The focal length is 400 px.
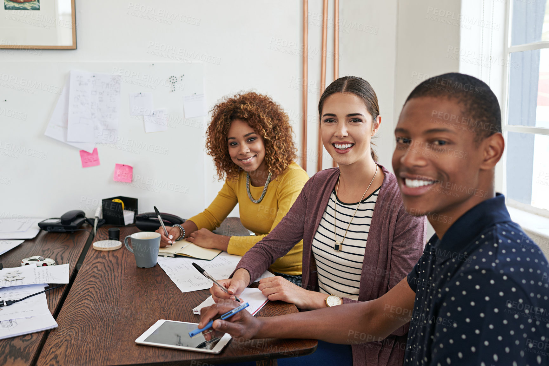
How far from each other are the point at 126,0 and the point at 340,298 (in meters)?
1.96

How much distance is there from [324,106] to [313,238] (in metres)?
0.47

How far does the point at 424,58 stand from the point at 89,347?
195 cm

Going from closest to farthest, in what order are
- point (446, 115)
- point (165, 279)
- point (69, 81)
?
1. point (446, 115)
2. point (165, 279)
3. point (69, 81)

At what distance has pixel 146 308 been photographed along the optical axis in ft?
3.58

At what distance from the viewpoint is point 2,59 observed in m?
2.13

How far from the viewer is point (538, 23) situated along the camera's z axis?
1.65m

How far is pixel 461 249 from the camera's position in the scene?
2.19 ft

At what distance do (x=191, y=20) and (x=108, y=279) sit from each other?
156 centimetres

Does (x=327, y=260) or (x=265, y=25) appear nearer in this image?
(x=327, y=260)

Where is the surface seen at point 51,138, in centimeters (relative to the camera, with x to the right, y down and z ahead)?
(-122, -24, 221)

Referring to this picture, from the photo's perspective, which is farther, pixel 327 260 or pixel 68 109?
pixel 68 109

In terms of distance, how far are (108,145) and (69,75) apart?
42 cm

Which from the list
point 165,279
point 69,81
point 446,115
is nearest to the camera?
point 446,115

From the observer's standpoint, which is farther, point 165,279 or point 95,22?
point 95,22

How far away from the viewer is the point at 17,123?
2.18 meters

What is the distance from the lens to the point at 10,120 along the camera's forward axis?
85.7 inches

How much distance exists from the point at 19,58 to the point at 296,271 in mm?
1830

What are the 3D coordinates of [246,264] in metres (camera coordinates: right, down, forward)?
(-0.09, 0.26, 1.30)

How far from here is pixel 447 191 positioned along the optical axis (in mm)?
660

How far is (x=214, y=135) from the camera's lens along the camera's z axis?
1.95 metres

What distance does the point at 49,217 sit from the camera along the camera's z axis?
2.27m

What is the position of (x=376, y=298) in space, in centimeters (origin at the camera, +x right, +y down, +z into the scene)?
(31, 35, 124)
